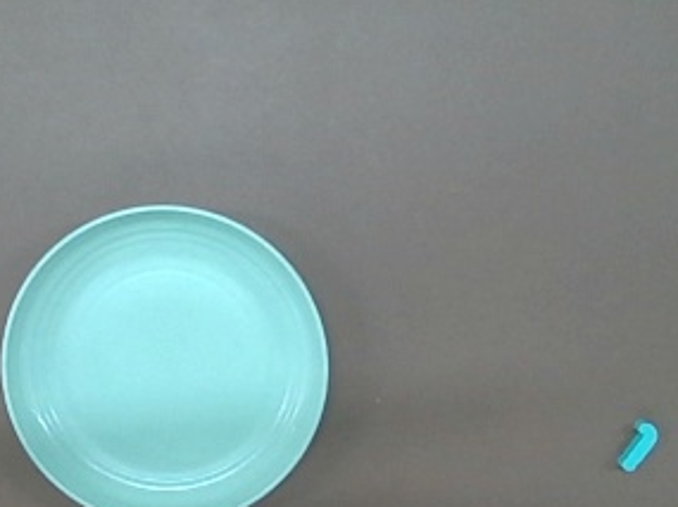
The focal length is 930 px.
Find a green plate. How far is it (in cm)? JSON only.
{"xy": [162, 341], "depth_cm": 57.5}
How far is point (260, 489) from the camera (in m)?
0.566
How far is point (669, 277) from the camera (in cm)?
57.0
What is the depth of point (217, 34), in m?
0.553
